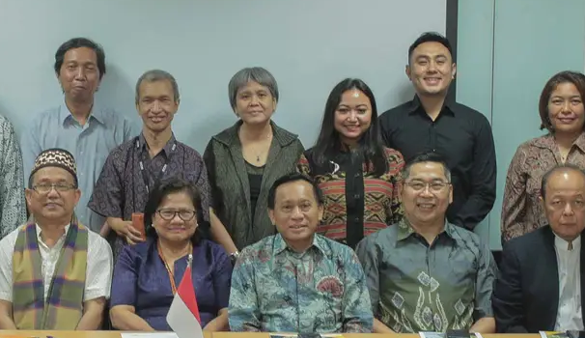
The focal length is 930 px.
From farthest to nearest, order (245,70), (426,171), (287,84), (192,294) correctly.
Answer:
(287,84) > (245,70) > (426,171) > (192,294)

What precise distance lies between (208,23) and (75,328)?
1.86m

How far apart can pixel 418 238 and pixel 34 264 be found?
1365 mm

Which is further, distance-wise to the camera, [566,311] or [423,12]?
[423,12]

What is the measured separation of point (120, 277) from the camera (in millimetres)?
3309

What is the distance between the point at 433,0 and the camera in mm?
4671

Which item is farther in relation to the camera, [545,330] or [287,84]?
[287,84]

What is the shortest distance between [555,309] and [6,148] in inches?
89.3

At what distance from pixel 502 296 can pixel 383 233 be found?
0.46 metres

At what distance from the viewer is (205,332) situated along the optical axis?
120 inches

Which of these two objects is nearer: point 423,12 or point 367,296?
point 367,296

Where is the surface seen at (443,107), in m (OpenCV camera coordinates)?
(0.66, -0.27, 4.21)

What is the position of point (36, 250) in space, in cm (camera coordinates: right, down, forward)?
(-92, 29, 330)

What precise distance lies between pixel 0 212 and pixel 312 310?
5.05 feet

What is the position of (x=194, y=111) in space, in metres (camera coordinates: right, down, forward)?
(-0.49, -0.29, 4.66)

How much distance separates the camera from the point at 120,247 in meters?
3.77

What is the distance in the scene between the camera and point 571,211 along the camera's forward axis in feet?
10.8

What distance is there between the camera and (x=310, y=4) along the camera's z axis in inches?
182

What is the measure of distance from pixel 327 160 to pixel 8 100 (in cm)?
174

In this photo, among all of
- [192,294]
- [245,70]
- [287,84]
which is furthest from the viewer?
[287,84]

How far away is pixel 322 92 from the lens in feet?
15.4

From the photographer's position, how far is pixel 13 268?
328 centimetres

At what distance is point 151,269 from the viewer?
3.32m
